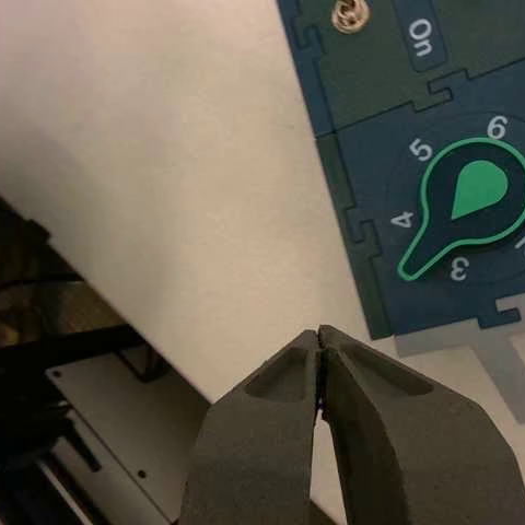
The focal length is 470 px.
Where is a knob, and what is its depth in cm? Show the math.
Location: (475, 201)
Edges: (434, 157), (475, 244)
Size in pixels = √((475 − 434)² + (244 − 157)²) = 96 px
Real size ≈ 3.9 cm
Depth = focal length × real size / size in pixels = 470 × 3.9 / 96 = 19.1 cm
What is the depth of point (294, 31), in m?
0.229
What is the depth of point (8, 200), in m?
0.414
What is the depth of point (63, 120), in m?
0.390
